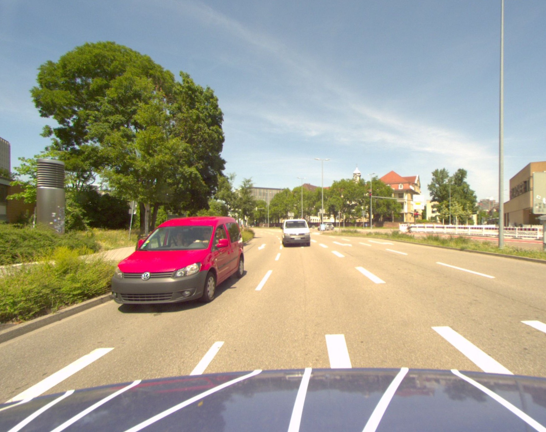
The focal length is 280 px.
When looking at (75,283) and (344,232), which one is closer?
(75,283)

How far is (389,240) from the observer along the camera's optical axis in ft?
75.4

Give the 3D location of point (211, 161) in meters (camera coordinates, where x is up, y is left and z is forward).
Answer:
(5.91, 6.39, 32.49)

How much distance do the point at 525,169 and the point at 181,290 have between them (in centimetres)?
3860

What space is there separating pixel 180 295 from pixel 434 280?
6475mm

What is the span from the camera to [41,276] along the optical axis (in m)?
6.81

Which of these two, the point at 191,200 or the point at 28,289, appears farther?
the point at 191,200

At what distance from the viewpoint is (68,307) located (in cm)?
588

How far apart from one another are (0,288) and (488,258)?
48.8 feet

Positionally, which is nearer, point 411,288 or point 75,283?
point 75,283

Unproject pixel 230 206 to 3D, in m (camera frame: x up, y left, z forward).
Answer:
(0.67, 2.89, 20.99)

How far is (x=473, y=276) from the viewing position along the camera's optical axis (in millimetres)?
7453

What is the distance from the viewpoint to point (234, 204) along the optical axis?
823 inches

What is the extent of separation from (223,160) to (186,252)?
83.7 feet

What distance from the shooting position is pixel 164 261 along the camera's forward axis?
19.3ft

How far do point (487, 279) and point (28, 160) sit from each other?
21966mm

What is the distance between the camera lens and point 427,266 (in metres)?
9.70

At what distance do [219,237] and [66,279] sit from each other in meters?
3.35

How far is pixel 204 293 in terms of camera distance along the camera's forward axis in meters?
5.63

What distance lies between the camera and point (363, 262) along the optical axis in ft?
38.2

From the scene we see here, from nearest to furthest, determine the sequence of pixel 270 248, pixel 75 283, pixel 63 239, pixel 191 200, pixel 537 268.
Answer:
pixel 75 283 → pixel 537 268 → pixel 63 239 → pixel 270 248 → pixel 191 200

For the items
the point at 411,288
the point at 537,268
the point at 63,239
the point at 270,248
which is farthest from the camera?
the point at 270,248

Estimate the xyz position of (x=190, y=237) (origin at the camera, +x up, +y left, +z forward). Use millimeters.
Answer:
(-622, 2229, 8228)
